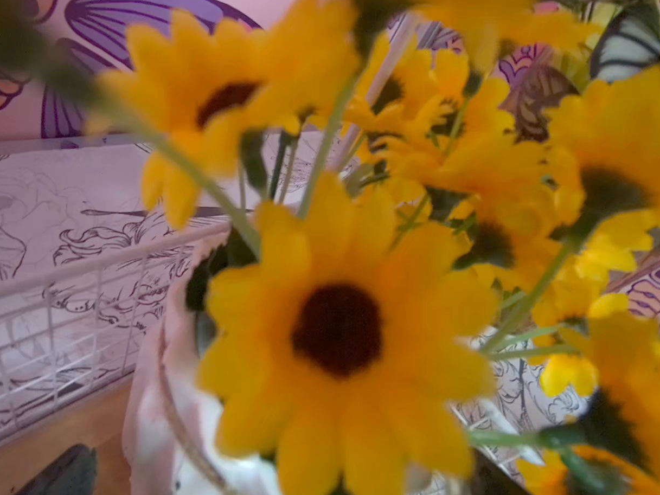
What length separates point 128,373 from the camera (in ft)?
0.484

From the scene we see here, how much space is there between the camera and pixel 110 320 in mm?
159

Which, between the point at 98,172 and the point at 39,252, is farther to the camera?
the point at 98,172

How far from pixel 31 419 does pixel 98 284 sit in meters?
0.060

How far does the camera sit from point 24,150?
19.6cm

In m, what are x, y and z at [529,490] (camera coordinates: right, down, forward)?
(0.043, 0.050, 0.086)

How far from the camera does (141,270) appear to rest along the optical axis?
0.594 ft

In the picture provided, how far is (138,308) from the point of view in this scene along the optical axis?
169mm

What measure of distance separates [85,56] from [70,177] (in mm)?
81

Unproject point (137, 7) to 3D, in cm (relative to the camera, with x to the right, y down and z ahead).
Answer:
(-12.8, -14.8, 22.9)

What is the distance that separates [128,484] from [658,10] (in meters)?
0.276

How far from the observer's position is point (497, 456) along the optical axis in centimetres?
22.7

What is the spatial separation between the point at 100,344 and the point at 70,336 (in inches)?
0.51

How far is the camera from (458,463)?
0.145ft

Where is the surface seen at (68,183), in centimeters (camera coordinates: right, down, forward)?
(-15.3, -3.5, 19.4)

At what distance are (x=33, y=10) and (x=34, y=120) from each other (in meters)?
0.060

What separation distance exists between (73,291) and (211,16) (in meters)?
0.219

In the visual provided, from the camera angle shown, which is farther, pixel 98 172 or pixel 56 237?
pixel 98 172

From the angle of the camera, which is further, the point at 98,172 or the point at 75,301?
the point at 98,172

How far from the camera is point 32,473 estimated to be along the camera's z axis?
0.109 m

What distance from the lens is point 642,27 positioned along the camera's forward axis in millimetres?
178
